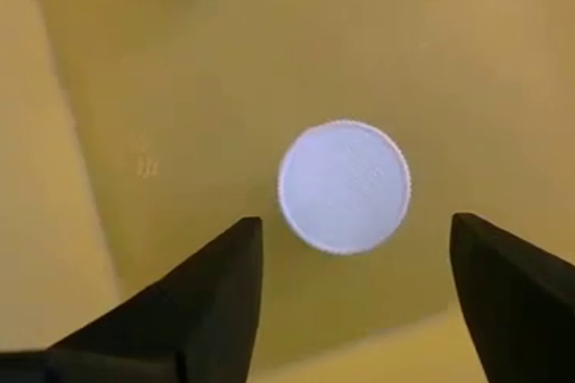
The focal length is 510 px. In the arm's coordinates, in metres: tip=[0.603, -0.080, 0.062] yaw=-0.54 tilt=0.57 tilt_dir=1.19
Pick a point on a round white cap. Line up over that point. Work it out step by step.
Round white cap: pixel (346, 184)
Where the gripper would land: (368, 242)
Offset right in the image ≈ -0.004 m
Offset up in the image ≈ 0.010 m
Image right, in the arm's axes = (cos(yaw), sin(yaw)) = (cos(-0.54), sin(-0.54)) = (0.858, -0.514)
Image up, in the arm's axes = (-sin(yaw), cos(yaw)) = (0.514, 0.858)
Move = offset right × image right + offset up × image up = -0.004 × (0.858, -0.514) + 0.010 × (0.514, 0.858) = (0.002, 0.011) m
Target = tip + move = (0.603, -0.080) + (0.002, 0.011) = (0.605, -0.069) m
Distance to move = √(0.002² + 0.011²) = 0.011 m
Lined up already (within 0.02 m)? 0.011 < 0.02, so yes
